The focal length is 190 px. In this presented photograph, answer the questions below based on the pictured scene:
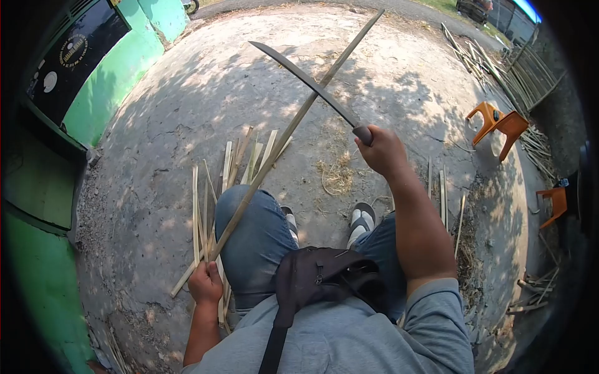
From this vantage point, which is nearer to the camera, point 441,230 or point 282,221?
point 441,230

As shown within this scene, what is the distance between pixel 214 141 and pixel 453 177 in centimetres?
130.0

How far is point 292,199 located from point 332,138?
365mm

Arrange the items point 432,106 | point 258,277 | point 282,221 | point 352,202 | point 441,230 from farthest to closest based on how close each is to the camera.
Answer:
1. point 432,106
2. point 352,202
3. point 282,221
4. point 258,277
5. point 441,230

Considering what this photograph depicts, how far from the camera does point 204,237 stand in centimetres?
72.6

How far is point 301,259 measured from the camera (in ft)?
1.198

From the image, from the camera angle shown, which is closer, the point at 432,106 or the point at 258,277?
the point at 258,277

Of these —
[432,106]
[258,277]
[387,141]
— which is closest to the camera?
[387,141]

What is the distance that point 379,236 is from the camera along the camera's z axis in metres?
0.418

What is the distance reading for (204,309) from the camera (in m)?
0.337

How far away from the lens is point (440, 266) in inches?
10.03

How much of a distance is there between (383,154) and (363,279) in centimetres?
24.1

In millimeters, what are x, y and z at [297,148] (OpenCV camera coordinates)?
(-17, -203, 905)

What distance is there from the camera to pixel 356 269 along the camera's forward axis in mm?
386

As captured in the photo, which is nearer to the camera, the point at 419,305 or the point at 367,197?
the point at 419,305

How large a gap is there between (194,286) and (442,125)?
4.561 ft

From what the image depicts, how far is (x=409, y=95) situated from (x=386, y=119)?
1.087ft

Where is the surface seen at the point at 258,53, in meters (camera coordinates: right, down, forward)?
(-0.333, -1.083, 1.200)

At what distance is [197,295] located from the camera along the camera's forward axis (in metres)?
0.349

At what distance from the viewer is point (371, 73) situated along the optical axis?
1065mm

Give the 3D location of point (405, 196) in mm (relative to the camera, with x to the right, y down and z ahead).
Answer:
(193, 10, 316)

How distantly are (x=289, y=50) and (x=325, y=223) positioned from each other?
1275 mm

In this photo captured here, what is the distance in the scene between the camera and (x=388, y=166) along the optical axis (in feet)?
1.111
